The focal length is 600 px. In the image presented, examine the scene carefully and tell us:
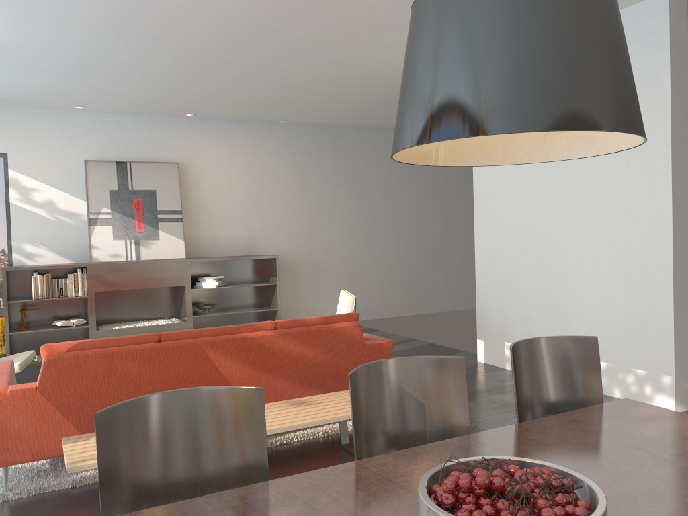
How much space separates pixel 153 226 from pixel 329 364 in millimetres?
4661

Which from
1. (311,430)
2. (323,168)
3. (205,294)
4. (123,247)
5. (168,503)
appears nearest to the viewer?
(168,503)

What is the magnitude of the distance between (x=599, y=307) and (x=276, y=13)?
357 centimetres

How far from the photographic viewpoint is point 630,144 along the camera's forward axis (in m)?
1.39

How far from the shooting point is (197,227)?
8534 mm

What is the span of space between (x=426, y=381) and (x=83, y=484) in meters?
2.43

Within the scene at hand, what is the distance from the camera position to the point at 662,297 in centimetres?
454

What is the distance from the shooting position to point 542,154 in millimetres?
1625

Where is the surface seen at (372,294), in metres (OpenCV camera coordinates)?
(0.47, 0.69, 9.89)

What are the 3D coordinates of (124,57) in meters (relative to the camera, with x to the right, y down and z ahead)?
(-2.06, -1.83, 5.59)

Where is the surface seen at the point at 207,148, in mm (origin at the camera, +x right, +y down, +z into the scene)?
(-1961, -1509, 8589)

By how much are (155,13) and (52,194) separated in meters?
4.04

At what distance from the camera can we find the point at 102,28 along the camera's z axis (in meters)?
4.81

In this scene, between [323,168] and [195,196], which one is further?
[323,168]

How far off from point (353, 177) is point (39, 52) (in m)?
5.26

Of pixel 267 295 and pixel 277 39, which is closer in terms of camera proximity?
pixel 277 39

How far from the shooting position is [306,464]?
12.2ft

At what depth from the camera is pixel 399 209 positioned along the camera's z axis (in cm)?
1012

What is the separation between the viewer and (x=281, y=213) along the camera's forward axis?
9134mm

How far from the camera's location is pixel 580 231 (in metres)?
5.19

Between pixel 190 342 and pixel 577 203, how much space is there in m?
3.50

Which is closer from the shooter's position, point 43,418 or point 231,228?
point 43,418

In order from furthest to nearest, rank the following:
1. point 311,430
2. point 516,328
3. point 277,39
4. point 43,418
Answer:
point 516,328 > point 277,39 > point 311,430 > point 43,418
